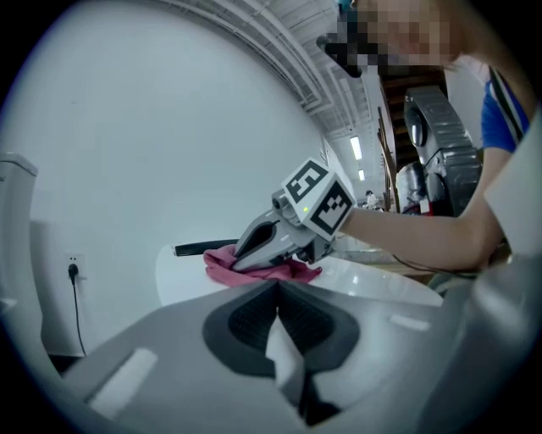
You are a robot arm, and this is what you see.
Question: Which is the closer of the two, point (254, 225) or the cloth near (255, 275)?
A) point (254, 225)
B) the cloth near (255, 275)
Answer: B)

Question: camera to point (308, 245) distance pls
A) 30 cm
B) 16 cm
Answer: B)

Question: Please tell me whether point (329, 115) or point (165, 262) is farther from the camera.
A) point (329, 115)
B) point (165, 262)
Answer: A)

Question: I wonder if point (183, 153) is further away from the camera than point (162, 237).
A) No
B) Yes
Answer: B)

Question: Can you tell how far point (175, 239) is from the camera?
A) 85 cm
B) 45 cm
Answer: B)

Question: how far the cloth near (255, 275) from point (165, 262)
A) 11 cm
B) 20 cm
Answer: B)

